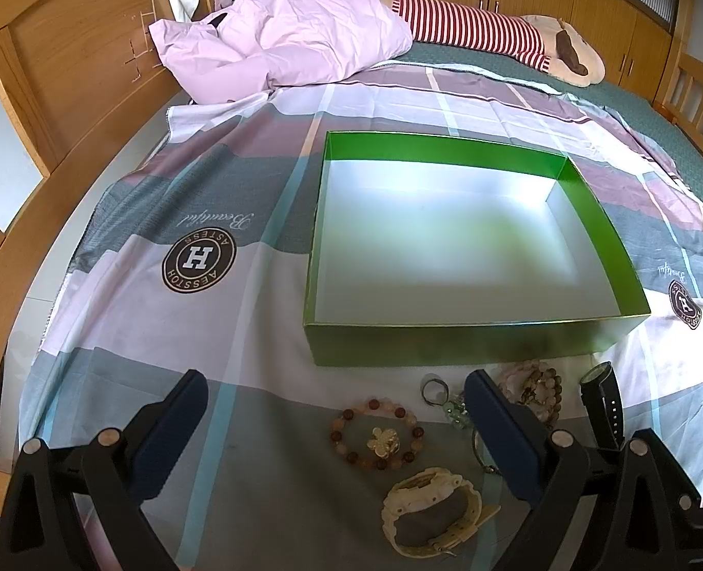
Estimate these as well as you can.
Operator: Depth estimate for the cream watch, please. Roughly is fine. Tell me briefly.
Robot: 7 inches.
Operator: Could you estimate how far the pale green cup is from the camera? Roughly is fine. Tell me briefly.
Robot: I don't see a pale green cup.
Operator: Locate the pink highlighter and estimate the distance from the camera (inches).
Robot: I don't see the pink highlighter anywhere in the frame.
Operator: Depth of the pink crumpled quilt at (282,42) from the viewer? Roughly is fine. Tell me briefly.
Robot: The depth is 18 inches.
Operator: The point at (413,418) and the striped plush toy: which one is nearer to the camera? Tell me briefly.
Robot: The closer one is the point at (413,418).
